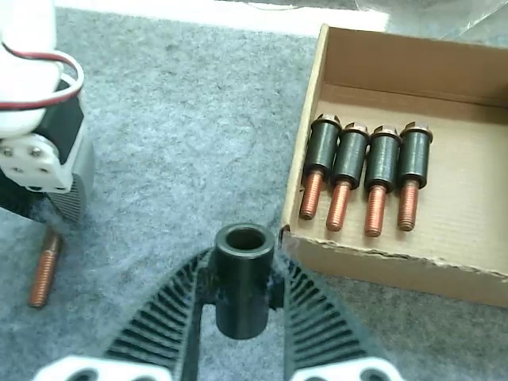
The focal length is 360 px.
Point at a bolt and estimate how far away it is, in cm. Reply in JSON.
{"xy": [44, 266], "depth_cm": 19.9}
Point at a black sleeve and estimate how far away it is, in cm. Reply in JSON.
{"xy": [244, 278], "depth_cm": 11.2}
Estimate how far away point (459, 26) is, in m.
0.31
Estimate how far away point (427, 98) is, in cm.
27.0
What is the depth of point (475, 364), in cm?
17.9
